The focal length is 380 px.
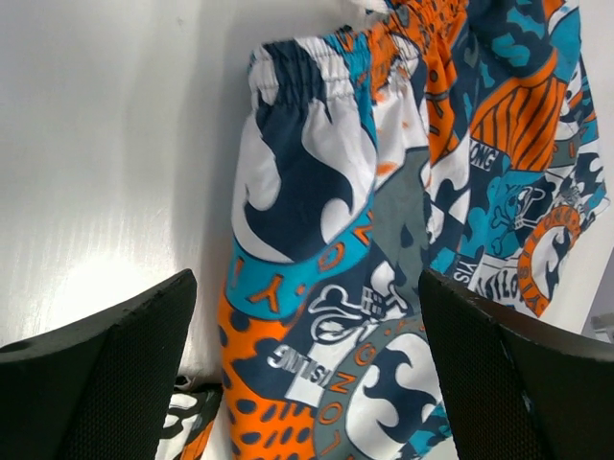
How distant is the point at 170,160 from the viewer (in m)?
0.190

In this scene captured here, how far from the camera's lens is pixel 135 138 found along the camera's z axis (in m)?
0.178

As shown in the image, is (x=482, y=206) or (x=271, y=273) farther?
(x=482, y=206)

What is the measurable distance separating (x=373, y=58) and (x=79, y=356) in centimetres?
15.7

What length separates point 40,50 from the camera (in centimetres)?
15.0

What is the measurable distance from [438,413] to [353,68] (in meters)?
0.323

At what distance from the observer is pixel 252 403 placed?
21.0 cm

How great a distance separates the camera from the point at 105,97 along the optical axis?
16.7cm

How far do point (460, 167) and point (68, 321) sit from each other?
24.1 centimetres

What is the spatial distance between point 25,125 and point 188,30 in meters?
0.082

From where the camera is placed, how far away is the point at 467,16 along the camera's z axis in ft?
0.752

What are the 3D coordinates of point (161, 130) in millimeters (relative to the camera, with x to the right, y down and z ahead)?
(-71, -52, 184)

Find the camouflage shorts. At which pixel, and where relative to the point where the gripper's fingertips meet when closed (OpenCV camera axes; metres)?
(188,422), offset (-0.070, 0.092, 0.078)

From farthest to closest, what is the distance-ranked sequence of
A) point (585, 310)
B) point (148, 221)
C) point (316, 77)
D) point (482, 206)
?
1. point (585, 310)
2. point (482, 206)
3. point (148, 221)
4. point (316, 77)

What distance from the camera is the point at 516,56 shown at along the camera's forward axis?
25.6 centimetres

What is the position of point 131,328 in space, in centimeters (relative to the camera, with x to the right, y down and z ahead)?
(-4.6, 2.4, 9.9)

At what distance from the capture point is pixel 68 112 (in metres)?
0.161

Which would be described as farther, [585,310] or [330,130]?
[585,310]
